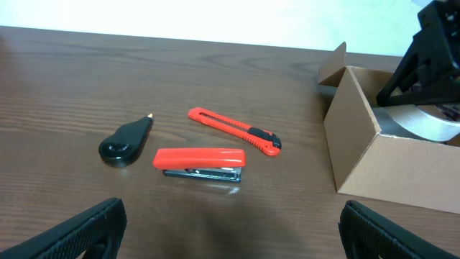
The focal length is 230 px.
the red stapler near column 210, row 164 tip-to-tip length: 10.0 centimetres.
distant one of the red box cutter near column 261, row 137, the red stapler near column 210, row 164: The red box cutter.
